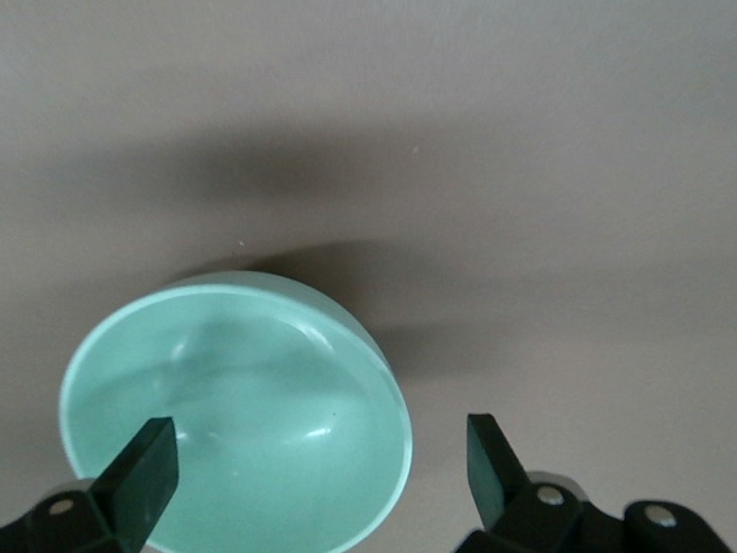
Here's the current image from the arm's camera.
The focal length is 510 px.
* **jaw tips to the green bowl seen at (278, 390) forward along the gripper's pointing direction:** 7.0 centimeters.
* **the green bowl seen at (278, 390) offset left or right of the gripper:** 2.4 centimeters left.
